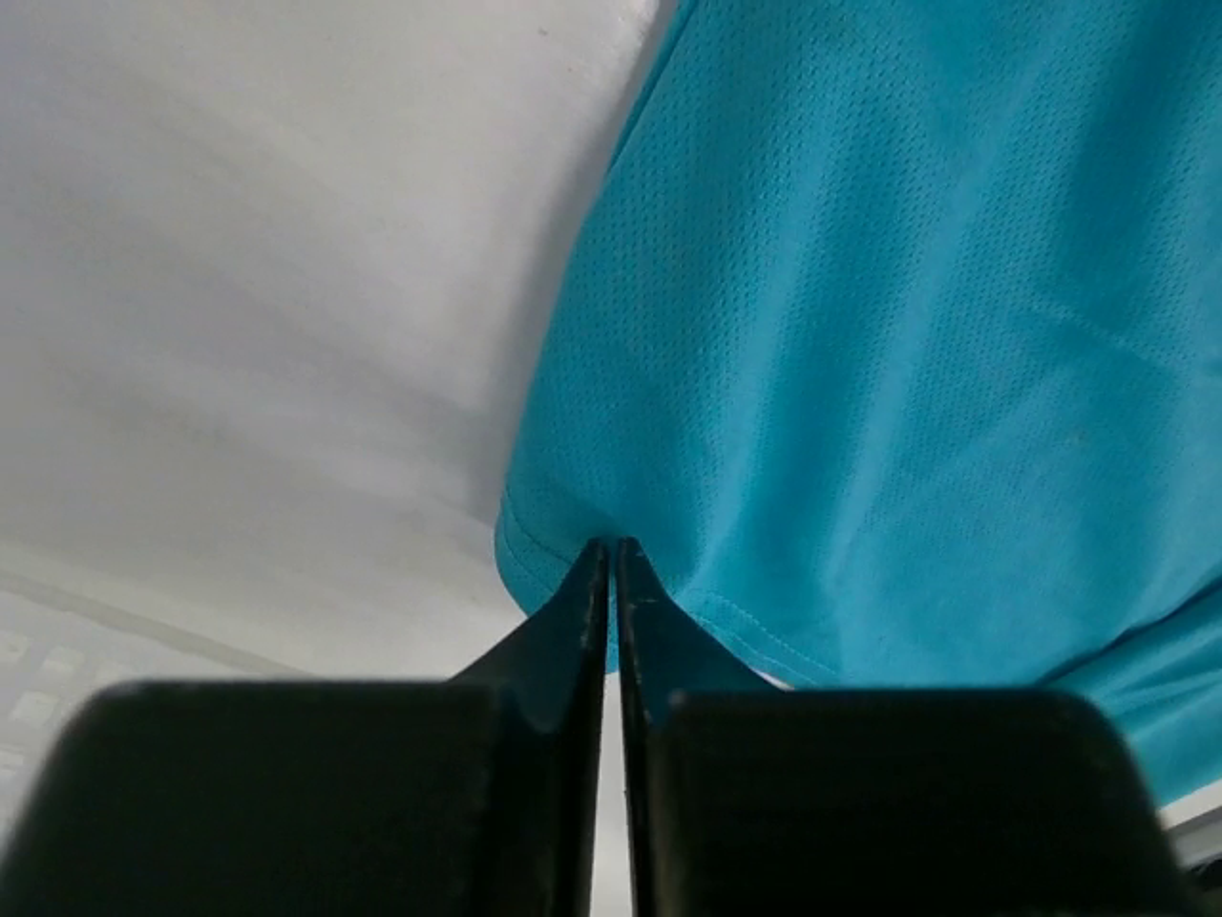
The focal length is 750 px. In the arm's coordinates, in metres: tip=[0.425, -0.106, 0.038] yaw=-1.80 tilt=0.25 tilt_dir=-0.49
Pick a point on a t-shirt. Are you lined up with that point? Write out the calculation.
T-shirt: at (896, 346)
Spot straight below the gripper: (606, 527)
Error right in the picture ≈ 0.058 m
Error up in the picture ≈ 0.035 m
Picture right, in the arm's axes = (cos(yaw), sin(yaw)) = (cos(-1.80), sin(-1.80)) = (-0.227, -0.974)
Picture up, in the arm's axes = (-sin(yaw), cos(yaw)) = (0.974, -0.227)
Move = error right × picture right + error up × picture up = 0.058 × (-0.227, -0.974) + 0.035 × (0.974, -0.227) = (0.021, -0.064) m
New position = tip + move = (0.425, -0.106) + (0.021, -0.064) = (0.446, -0.170) m
Length of the move = √(0.021² + (-0.064)²) = 0.067 m
Lined up (within 0.02 m)? 0.067 ≥ 0.02, so no
